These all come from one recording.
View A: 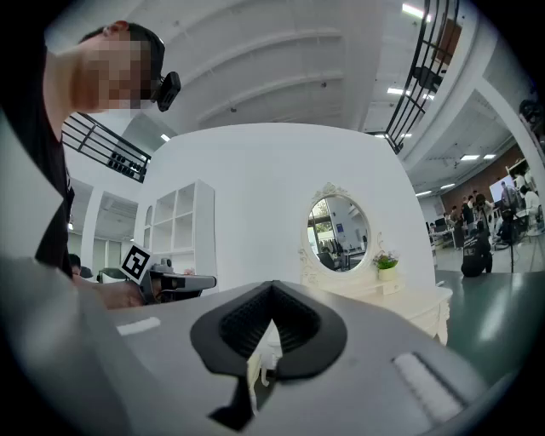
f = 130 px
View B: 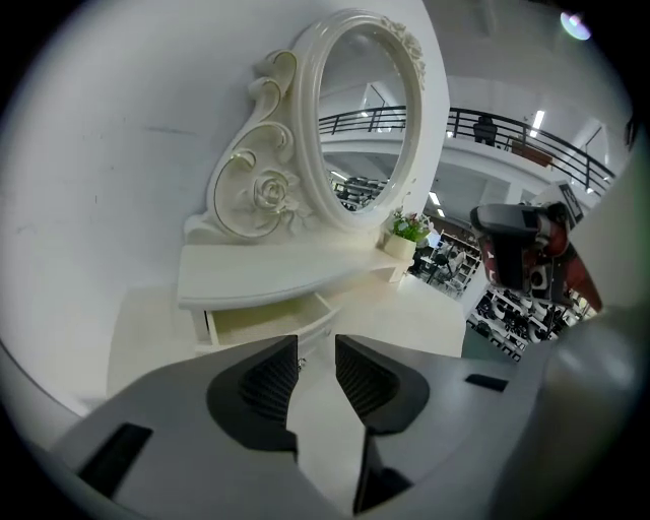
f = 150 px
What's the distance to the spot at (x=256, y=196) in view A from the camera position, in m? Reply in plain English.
The spot at (x=256, y=196) in view A sits 1.13 m from the camera.
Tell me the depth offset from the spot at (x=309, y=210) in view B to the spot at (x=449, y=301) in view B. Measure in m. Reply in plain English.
The spot at (x=449, y=301) in view B is farther from the camera than the spot at (x=309, y=210) in view B by 0.23 m.
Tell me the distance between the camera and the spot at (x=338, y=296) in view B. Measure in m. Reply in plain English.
The camera sees the spot at (x=338, y=296) in view B at a depth of 0.37 m.
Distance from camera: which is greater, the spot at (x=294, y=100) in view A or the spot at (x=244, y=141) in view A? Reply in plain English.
Depth comparison of the spot at (x=294, y=100) in view A and the spot at (x=244, y=141) in view A: the farther is the spot at (x=294, y=100) in view A.
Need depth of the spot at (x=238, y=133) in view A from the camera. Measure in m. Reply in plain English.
The z-distance from the camera to the spot at (x=238, y=133) in view A is 1.44 m.
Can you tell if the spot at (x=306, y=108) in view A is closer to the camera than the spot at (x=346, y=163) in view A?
Nope.
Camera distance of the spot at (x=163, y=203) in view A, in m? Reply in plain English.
Seen from the camera, the spot at (x=163, y=203) in view A lies at a depth of 1.24 m.
